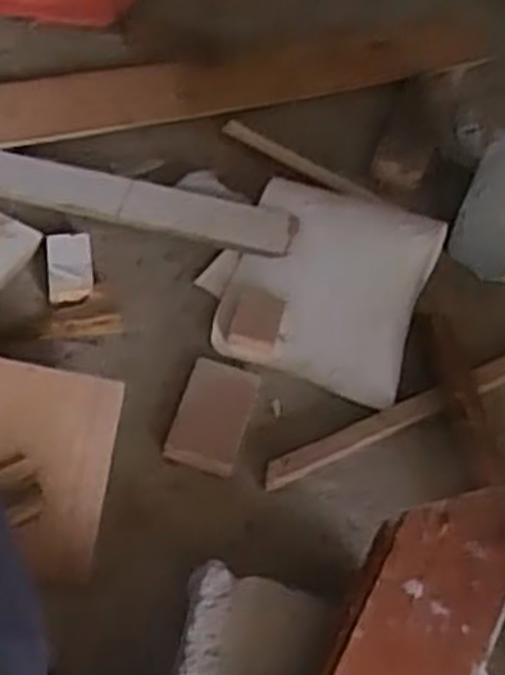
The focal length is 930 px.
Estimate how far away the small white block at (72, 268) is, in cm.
86.0
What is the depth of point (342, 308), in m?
0.83
